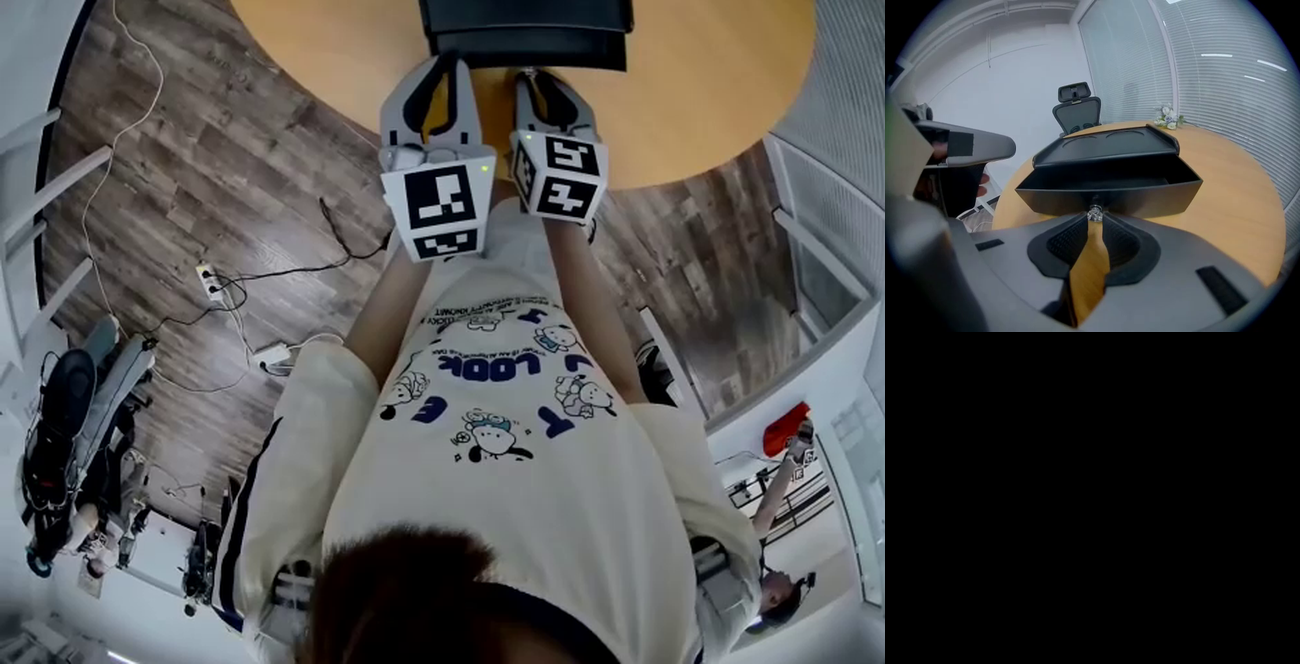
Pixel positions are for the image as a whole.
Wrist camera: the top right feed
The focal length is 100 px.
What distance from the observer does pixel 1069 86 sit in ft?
2.40

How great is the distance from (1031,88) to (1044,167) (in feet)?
5.09

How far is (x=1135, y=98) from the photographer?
30.82 inches

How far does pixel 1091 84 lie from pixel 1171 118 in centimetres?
131.7

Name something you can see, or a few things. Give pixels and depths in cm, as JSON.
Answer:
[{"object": "small flower pot", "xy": [1168, 117], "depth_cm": 38.2}]

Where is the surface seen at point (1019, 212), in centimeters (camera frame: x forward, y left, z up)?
(15.4, 15.0, -9.4)

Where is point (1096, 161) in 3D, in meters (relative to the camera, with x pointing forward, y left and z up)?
(0.137, -0.002, 0.004)

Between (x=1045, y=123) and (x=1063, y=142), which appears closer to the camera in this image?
(x=1063, y=142)

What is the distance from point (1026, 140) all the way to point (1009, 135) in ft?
0.84

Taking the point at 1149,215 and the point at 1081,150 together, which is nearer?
the point at 1149,215

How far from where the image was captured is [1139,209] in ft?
0.36

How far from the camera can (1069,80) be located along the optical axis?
1160 mm

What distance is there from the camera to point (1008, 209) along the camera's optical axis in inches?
6.40

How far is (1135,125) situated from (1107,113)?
806 mm

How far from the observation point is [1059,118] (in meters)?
0.93

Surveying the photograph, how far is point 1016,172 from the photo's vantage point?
0.32 meters

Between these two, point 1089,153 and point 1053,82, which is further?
point 1053,82

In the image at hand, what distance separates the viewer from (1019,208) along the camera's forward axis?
16.2 centimetres
